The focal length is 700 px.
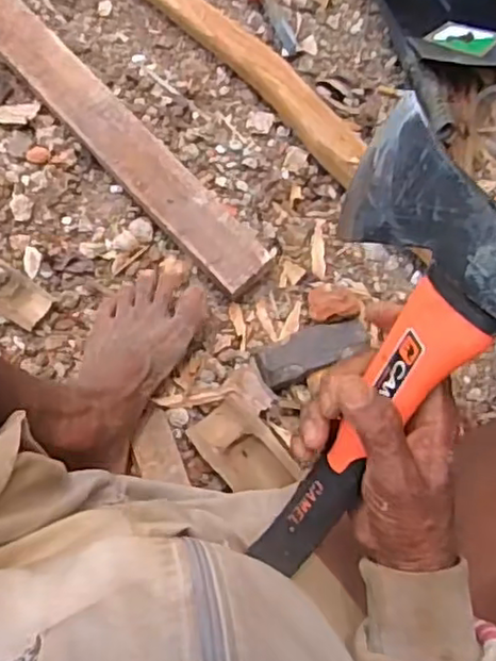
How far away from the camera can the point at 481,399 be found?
72.7 cm

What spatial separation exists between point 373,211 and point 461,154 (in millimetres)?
426

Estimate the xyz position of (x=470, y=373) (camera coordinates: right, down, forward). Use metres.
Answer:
(0.235, 0.047, 0.730)

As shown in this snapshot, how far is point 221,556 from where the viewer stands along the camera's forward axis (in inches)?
12.74

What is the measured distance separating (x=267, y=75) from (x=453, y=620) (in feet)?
1.96

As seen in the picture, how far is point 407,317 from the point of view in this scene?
37.7cm

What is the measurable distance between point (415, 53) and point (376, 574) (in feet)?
1.90

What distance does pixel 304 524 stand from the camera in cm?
43.9

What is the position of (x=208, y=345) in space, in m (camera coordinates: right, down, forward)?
(-0.041, 0.017, 0.719)

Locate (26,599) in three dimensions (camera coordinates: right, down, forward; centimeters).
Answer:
(-9.6, 11.8, 29.8)

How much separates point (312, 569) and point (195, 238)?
1.148 ft

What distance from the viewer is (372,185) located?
0.40 meters

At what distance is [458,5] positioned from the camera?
2.680 feet

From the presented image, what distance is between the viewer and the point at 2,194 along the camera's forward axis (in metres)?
0.74

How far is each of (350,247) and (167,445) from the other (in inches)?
11.58

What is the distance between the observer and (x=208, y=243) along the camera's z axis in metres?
0.70

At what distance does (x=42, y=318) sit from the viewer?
69.2 centimetres
